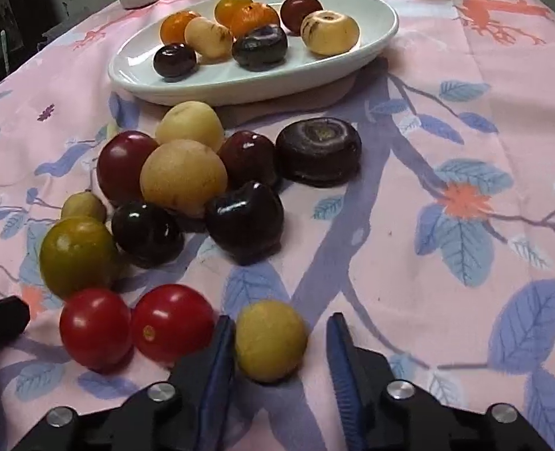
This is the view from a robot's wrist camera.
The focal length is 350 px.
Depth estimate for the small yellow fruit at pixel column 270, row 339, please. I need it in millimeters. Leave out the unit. 107
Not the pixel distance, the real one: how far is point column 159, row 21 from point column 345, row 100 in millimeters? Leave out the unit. 248
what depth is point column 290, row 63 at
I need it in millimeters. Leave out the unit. 258
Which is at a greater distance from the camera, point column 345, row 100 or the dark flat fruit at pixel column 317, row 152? point column 345, row 100
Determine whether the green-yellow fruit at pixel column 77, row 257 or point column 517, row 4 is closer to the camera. green-yellow fruit at pixel column 77, row 257
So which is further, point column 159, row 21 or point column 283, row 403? point column 159, row 21
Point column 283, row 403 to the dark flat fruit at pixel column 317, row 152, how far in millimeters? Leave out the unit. 113
